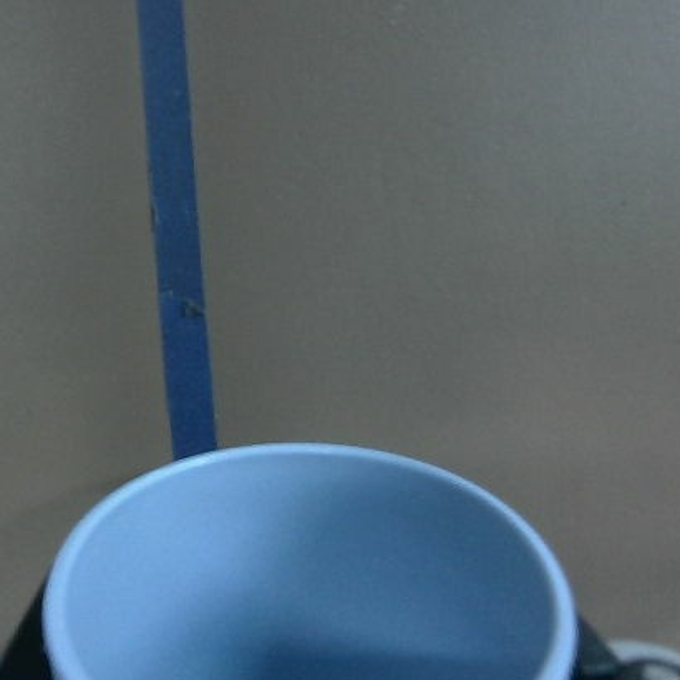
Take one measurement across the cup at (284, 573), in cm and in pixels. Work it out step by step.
Real size: about 8.7 cm
Edge pixels: (52, 573), (563, 573)
Size in the image = 563 - 52 = 511 px
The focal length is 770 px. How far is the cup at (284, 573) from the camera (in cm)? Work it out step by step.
Depth = focal length * real size / size in the image = 770 * 8.7 / 511 = 13.1 cm
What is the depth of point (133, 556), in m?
0.137
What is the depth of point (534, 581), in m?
0.129
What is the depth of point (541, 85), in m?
0.180
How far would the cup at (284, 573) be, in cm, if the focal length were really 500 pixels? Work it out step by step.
Depth = focal length * real size / size in the image = 500 * 8.7 / 511 = 8.5 cm
